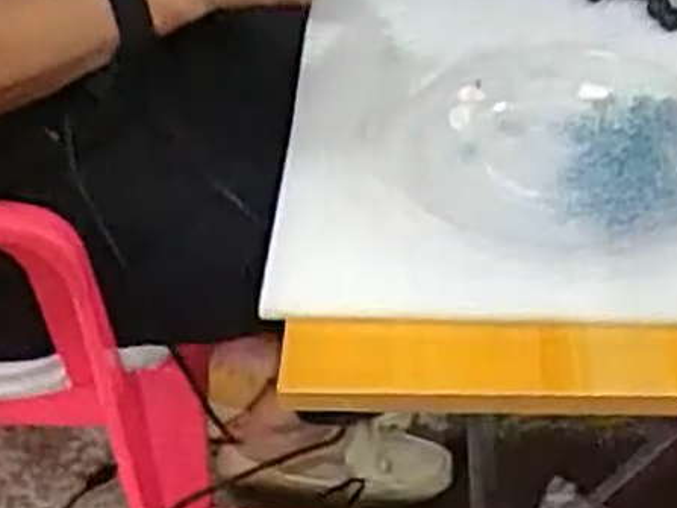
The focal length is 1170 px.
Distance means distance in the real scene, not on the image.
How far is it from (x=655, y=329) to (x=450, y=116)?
0.22 meters

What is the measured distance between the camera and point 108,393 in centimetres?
85.8

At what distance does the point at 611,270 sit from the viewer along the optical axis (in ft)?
2.19

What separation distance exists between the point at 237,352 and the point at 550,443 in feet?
1.12

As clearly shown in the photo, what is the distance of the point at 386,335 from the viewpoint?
0.67 metres

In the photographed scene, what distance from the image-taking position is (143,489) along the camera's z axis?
89.8 centimetres

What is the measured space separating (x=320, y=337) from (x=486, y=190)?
152mm

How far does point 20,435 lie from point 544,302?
0.78 metres

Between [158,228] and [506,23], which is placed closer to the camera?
[158,228]

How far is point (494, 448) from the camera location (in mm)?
1235

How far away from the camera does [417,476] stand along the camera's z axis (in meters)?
1.17

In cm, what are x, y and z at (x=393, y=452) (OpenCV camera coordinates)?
(5.5, 19.9, 116.3)

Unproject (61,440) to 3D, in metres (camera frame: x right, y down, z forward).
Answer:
(-0.298, 0.201, 1.250)

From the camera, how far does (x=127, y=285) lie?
815 mm

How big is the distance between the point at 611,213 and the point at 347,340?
0.586 ft

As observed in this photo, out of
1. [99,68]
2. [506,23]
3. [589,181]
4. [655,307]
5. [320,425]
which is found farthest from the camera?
[320,425]

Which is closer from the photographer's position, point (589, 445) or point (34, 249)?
point (34, 249)

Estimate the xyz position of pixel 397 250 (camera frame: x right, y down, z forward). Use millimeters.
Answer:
(35, -1, 692)

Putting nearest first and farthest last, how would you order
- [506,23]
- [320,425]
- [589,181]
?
[589,181] → [506,23] → [320,425]

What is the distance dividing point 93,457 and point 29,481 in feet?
0.23

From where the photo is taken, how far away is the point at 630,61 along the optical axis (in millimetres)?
832

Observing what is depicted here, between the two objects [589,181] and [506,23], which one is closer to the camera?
[589,181]

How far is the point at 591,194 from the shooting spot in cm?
72.1
